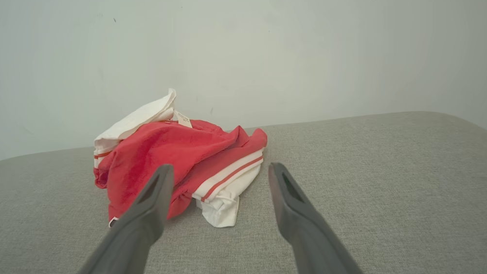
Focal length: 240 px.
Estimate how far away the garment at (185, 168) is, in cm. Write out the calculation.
Real span ≈ 18.8 cm
Edge pixels: (95, 173), (259, 164)
Span in pixels = √((259 − 95)² + (173 − 164)²) = 164 px
Distance from the camera = focal length × real span ÷ span in pixels = 240 × 18.8 ÷ 164 = 27.5 cm
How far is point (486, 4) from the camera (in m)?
0.462
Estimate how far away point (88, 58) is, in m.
0.596
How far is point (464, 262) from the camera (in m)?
0.178
